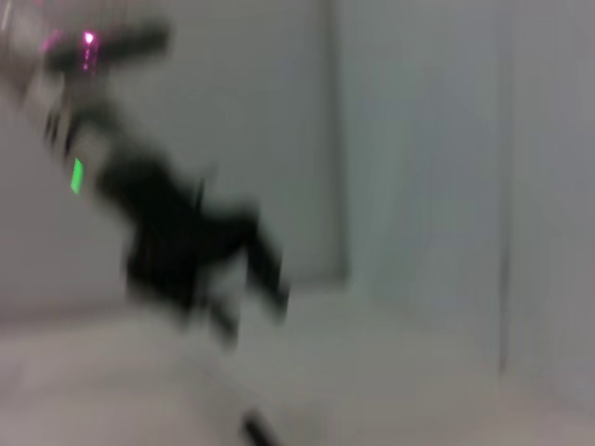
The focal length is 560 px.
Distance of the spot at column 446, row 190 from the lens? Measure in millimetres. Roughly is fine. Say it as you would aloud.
seven hundred nineteen millimetres
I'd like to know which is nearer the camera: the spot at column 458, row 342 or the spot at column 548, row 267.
the spot at column 548, row 267
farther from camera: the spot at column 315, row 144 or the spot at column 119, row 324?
the spot at column 315, row 144
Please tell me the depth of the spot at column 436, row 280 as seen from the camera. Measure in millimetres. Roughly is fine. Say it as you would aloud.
seven hundred sixty-nine millimetres
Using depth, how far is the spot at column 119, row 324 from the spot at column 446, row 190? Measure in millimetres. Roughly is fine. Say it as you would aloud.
four hundred seventy-seven millimetres
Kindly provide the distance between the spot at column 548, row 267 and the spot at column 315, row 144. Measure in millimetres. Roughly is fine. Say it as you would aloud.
five hundred five millimetres
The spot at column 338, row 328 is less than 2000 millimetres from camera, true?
yes
